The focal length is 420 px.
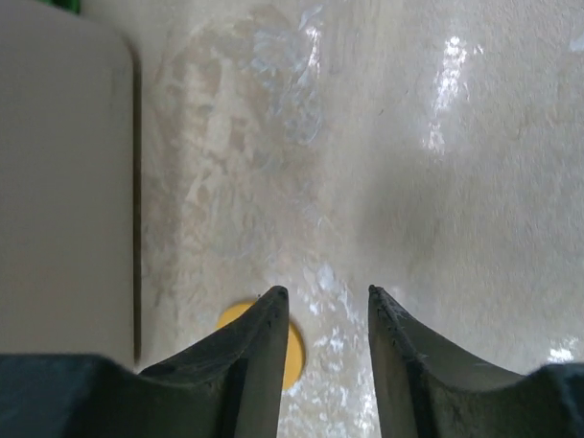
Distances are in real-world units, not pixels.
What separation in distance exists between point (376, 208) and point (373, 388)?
0.273ft

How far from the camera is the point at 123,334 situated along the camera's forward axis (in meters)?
0.219

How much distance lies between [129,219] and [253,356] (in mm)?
145

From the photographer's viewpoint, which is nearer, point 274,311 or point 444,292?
point 274,311

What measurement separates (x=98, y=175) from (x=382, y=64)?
4.94 inches

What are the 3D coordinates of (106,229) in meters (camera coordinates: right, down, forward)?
(-0.083, 0.005, 0.196)

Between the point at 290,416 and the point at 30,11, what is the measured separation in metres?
0.199

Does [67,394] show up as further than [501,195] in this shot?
No

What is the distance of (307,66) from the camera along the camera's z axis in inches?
6.49

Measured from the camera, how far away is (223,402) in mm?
65

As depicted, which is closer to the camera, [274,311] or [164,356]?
[274,311]

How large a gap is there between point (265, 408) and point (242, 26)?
144 mm

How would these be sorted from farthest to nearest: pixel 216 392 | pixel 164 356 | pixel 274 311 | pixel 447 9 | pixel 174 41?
1. pixel 164 356
2. pixel 174 41
3. pixel 447 9
4. pixel 274 311
5. pixel 216 392

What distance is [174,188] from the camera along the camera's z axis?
206 millimetres

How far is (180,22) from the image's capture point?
0.185 metres

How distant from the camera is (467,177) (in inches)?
5.82

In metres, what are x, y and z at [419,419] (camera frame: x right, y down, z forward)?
(0.021, 0.033, 0.065)

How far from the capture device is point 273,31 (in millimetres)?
168

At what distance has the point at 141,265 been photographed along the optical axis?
22.6 centimetres

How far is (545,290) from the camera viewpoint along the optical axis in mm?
144

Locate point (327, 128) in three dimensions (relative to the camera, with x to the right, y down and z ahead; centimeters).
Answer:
(1.5, -3.6, 16.7)

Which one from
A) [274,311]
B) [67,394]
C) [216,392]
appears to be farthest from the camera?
[274,311]

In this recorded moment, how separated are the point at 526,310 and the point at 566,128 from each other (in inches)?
2.64
